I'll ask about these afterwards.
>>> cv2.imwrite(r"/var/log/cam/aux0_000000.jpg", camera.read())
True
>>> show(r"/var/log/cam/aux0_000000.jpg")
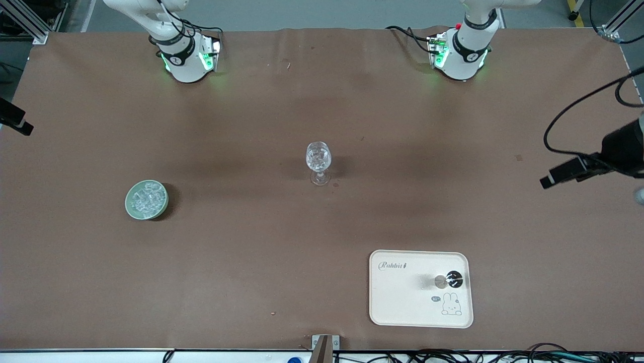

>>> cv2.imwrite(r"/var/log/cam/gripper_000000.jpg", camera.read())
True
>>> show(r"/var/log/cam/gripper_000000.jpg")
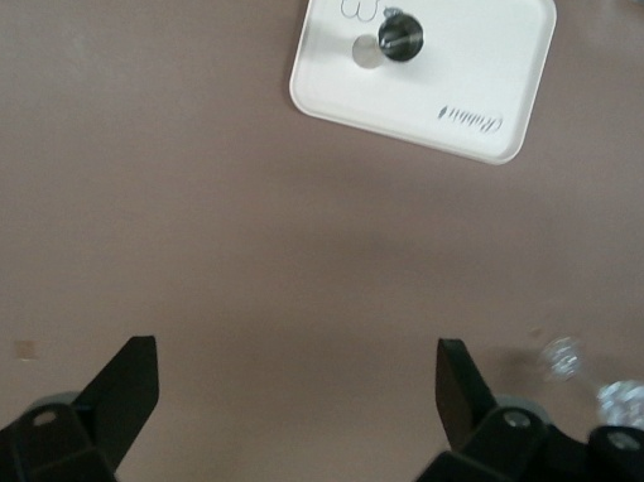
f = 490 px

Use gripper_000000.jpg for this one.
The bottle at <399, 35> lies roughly 37.3 centimetres from the fingertips.
